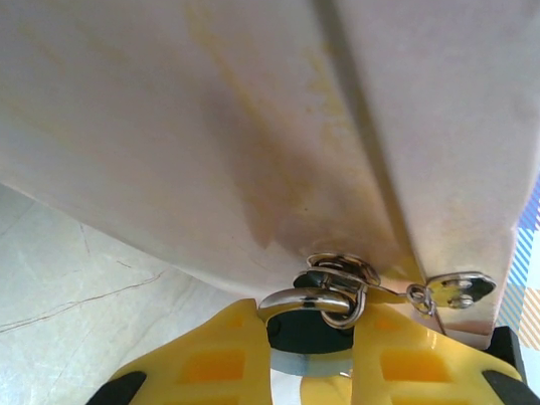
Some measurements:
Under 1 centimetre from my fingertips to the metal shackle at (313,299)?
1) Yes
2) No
2

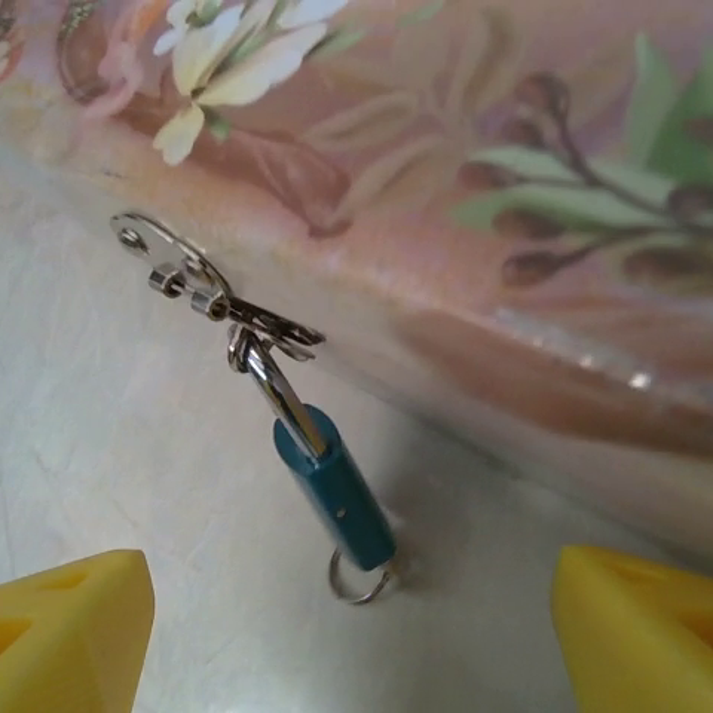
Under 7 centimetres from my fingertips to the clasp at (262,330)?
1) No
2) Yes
2

